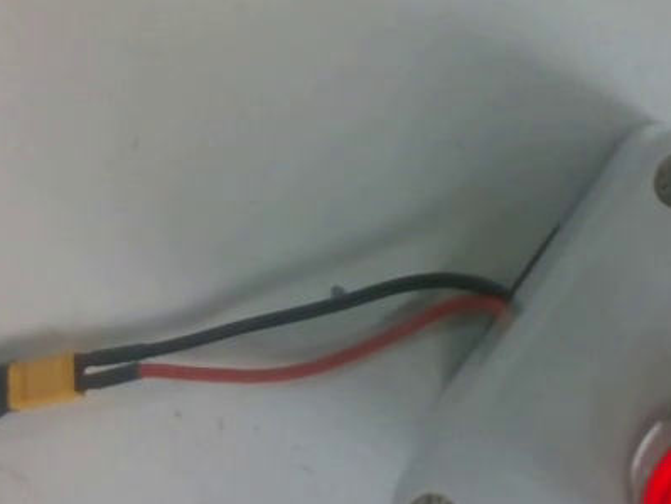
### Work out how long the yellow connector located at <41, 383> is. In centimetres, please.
1.5 cm

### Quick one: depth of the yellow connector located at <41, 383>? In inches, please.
8.5 in

